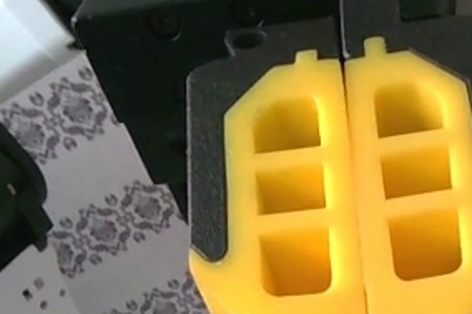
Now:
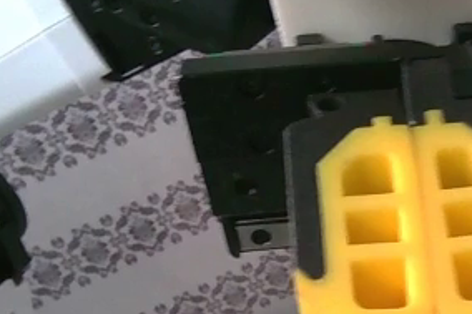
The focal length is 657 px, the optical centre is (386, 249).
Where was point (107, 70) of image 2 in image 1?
[67, 35]
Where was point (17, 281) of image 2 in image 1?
[40, 247]
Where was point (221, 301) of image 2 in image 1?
hidden
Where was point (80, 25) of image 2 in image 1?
out of view
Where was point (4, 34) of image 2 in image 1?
out of view
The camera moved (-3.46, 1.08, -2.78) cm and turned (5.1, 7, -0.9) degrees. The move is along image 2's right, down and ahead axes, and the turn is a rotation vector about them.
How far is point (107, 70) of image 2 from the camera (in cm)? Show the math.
In image 1: (67, 35)
Lens distortion: small
Without the rotation = (67, 35) rotated by (-5.1, -7, 0.9) degrees = (-26, 80)
Shift in x = -26 - 107 = -133 px
Pixels from centre = -26 - 386 = -412 px
Depth = (focal length · move right - pixels from centre · move ahead) / shift = (657 · (-3.46) - (-412) · (-2.78)) / (-133) = (-2273.22 - 1145.36) / (-133) = -3418.58 / (-133) = 25.7 cm
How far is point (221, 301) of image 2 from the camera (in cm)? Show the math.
In image 1: hidden, so can't triangulate
Depth ≈ 84.6 cm
